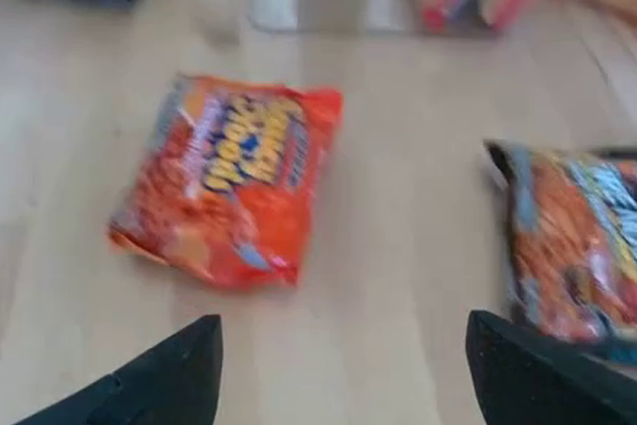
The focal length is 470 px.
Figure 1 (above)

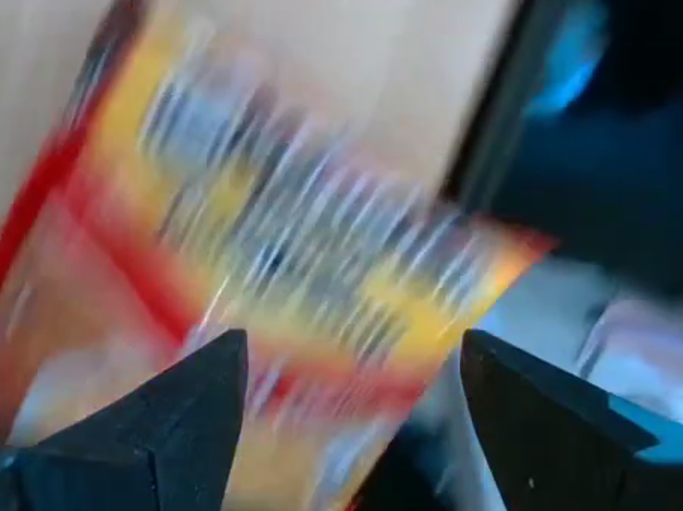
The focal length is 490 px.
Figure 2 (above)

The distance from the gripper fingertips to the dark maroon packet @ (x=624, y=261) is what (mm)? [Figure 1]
It's 210 mm.

